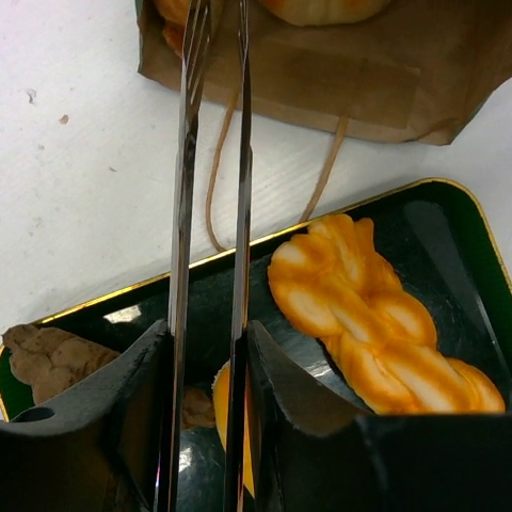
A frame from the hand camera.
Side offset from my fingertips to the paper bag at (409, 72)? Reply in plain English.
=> Looks like 12 cm to the right.
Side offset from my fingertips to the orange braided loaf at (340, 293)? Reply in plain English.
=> Looks like 7 cm to the right.
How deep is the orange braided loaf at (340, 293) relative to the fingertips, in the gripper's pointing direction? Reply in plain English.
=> 6 cm.
